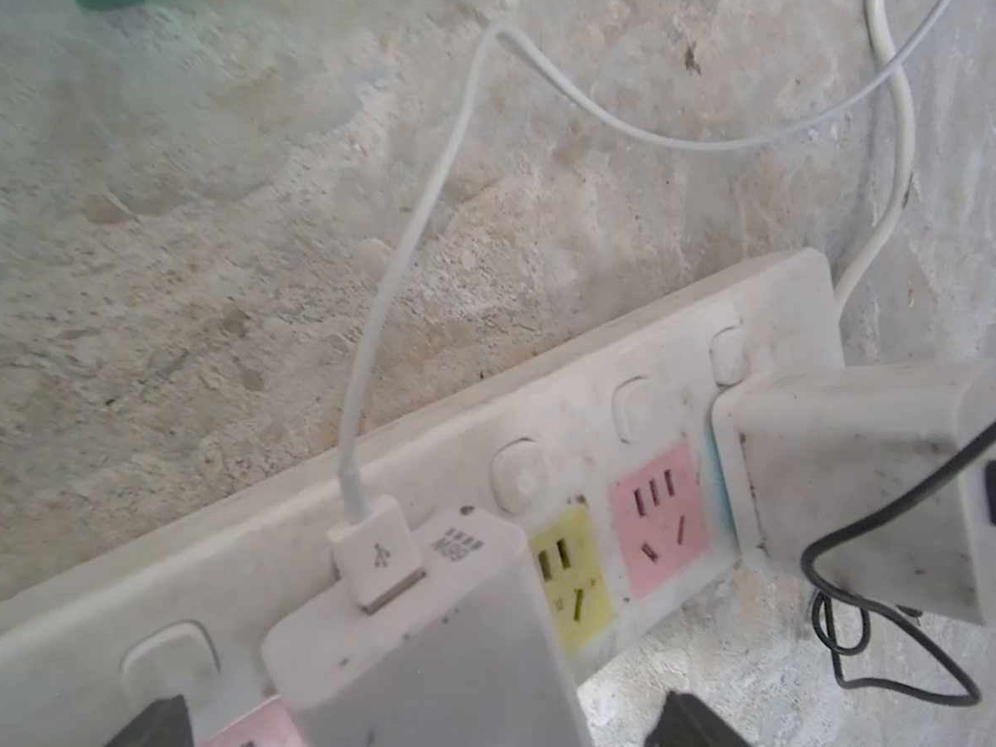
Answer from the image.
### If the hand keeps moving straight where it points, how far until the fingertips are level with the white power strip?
6.2 cm

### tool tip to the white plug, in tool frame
0.1 cm right, 0.5 cm up, 0.1 cm back

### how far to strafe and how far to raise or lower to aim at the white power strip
3.3 cm right, 2.6 cm up

